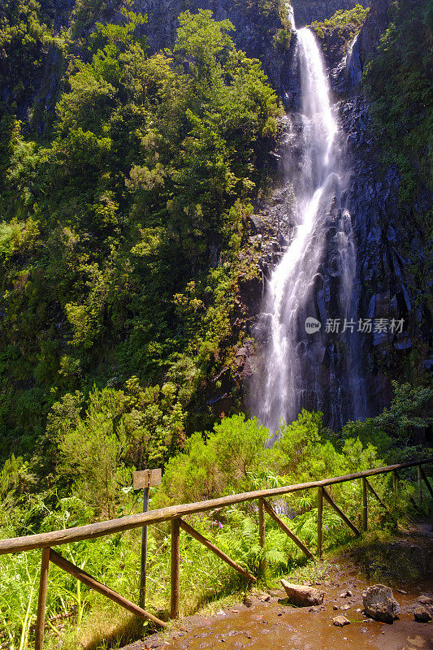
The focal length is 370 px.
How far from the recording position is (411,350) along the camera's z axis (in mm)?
11039

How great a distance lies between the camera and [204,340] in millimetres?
12914

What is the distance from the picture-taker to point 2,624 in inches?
129

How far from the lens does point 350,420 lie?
1087 centimetres

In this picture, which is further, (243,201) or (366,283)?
(243,201)

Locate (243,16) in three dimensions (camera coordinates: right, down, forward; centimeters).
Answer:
(179, -2053, 2478)

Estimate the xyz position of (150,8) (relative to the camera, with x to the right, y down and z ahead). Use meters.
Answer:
(-4.90, -23.57, 27.72)

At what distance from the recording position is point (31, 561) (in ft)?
13.8

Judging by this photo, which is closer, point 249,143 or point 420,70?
point 420,70

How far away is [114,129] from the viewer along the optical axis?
2111cm

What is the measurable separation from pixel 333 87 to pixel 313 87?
4.00 ft

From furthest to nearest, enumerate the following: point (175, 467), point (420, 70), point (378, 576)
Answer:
point (420, 70), point (175, 467), point (378, 576)

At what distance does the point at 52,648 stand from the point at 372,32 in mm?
23971

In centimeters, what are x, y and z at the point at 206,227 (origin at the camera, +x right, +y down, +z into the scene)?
(-40, -397, 1509)

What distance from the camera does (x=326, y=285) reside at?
1290cm

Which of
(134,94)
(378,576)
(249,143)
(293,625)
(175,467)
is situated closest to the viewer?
(293,625)

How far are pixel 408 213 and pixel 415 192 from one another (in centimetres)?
78

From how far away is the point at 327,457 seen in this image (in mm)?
6406

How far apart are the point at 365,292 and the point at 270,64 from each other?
56.9 ft

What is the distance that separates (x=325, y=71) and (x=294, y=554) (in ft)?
78.9

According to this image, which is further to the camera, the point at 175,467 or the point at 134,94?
the point at 134,94

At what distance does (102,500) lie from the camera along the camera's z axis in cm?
812

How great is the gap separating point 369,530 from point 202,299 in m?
9.89
